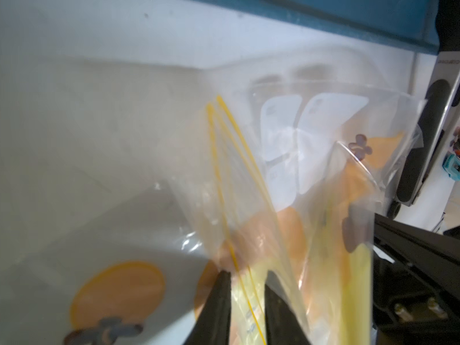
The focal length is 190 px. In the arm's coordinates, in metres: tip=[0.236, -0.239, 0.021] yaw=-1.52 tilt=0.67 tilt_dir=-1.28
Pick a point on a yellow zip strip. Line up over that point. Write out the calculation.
Yellow zip strip: at (210, 109)
Going straight down, the gripper lands at: (245, 276)
Gap right in the picture ≈ -0.013 m
Gap up in the picture ≈ 0.076 m
Picture right, in the arm's axes = (cos(yaw), sin(yaw)) = (cos(-1.52), sin(-1.52)) = (0.051, -0.999)
Picture up, in the arm's axes = (-sin(yaw), cos(yaw)) = (0.999, 0.051)
Move = gap right · picture right + gap up · picture up = -0.013 · (0.051, -0.999) + 0.076 · (0.999, 0.051) = (0.075, 0.017) m
New position = tip + move = (0.236, -0.239) + (0.075, 0.017) = (0.311, -0.222) m
Length of the move = √(0.075² + 0.017²) = 0.077 m
Lined up to begin with (within 0.02 m)? 0.077 ≥ 0.02, so no
